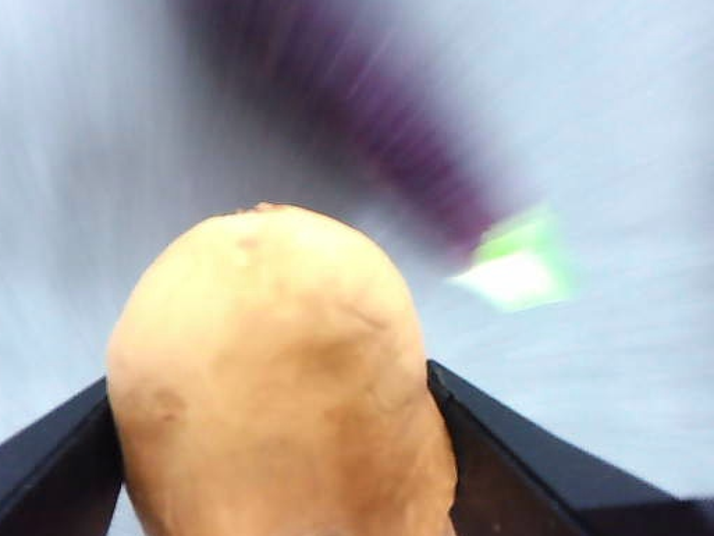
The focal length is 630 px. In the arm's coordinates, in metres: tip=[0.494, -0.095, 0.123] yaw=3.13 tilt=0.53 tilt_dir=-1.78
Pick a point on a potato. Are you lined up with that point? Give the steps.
Potato: at (277, 394)
Where the gripper would land: (278, 383)
Offset right in the image ~ -0.004 m
Offset up in the image ~ 0.000 m
Image right, in the arm's axes = (cos(yaw), sin(yaw)) = (cos(3.13), sin(3.13)) = (-1.000, 0.012)
Image up, in the arm's axes = (-sin(yaw), cos(yaw)) = (-0.012, -1.000)
Move = offset right * image right + offset up * image up = -0.004 * (-1.000, 0.012) + 0.000 * (-0.012, -1.000) = (0.004, 0.000) m
Target = tip + move = (0.494, -0.095) + (0.004, 0.000) = (0.498, -0.095) m
Length of the move = sqrt(0.004**2 + 0.000**2) = 0.004 m
Lined up (within 0.02 m)? 0.004 < 0.02, so yes
